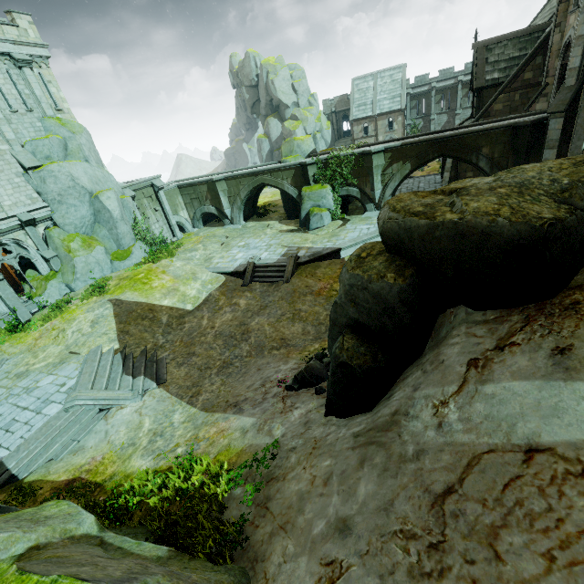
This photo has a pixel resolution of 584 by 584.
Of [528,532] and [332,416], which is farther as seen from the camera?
[332,416]

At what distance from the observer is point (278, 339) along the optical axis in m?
14.6

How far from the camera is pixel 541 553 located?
228cm

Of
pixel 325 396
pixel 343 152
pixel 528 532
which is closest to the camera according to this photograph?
pixel 528 532

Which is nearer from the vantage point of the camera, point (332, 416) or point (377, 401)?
point (377, 401)

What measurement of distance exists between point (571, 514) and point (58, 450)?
13.7 m

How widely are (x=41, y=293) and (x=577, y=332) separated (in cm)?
2536

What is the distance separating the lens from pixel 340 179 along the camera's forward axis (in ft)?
77.3

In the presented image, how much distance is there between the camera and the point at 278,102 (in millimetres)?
51688

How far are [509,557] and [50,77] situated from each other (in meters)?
30.5

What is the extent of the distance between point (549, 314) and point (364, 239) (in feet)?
55.6

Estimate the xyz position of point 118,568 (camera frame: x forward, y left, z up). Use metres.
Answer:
(3.20, 1.90, -3.02)

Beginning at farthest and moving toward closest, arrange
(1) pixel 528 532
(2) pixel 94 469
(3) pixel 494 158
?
(3) pixel 494 158 > (2) pixel 94 469 > (1) pixel 528 532

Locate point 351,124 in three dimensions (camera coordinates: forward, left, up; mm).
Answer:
(49562, -10145, 28421)

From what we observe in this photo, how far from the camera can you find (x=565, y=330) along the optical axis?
3422 mm

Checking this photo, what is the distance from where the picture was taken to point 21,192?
60.2 feet

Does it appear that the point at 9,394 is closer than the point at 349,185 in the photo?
Yes

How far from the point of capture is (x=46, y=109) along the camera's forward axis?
19.6m

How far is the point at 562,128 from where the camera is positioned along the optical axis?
17.0 m

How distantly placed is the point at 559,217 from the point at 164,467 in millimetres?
10331

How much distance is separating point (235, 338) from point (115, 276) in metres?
11.7

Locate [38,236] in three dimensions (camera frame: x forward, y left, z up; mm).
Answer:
(19000, 16477, 3592)

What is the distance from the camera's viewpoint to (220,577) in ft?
12.3
